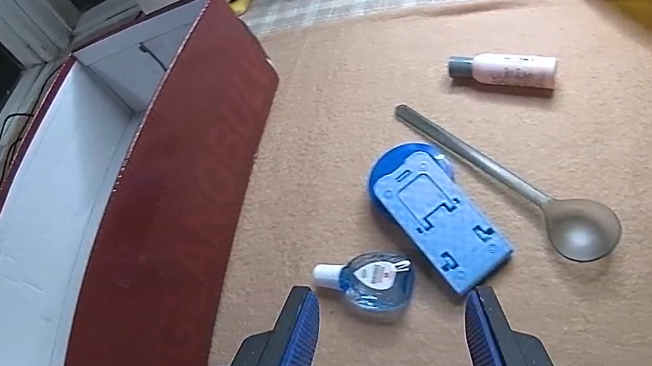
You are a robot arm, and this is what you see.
How far should the jaws open to grab the small blue bottle, in cm? A rough figure will do. 3 centimetres
Measure the small blue bottle at [379, 282] to the spoon at [582, 229], straight line. Answer in cm. A rough figure will do. 11 centimetres
Depth to the small blue bottle, please. Answer in cm. A rough figure will do. 22 centimetres
How far into the scene is the spoon, counting from the camera, in cm? A rough figure will do. 20 centimetres
